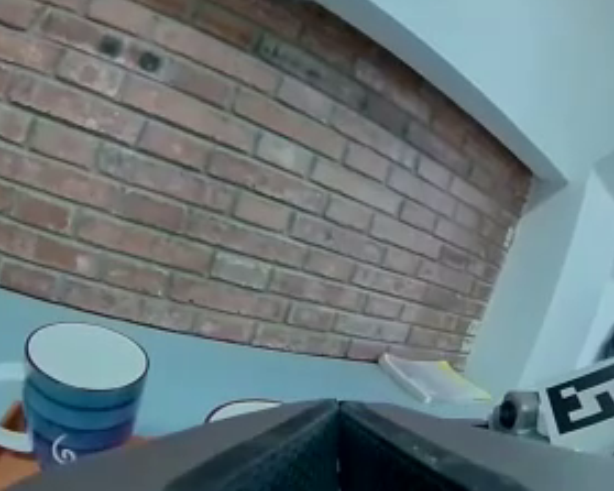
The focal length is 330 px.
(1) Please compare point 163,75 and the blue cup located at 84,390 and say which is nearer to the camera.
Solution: the blue cup located at 84,390
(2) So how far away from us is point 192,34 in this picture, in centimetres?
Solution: Maybe 49.6 cm.
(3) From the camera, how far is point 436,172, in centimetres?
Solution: Depth: 75.6 cm.
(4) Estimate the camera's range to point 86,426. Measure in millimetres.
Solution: 154 mm from the camera.
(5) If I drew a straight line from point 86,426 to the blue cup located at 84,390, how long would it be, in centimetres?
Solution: About 2.4 cm, straight-line.
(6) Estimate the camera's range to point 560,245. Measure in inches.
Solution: Close to 31.2 in.
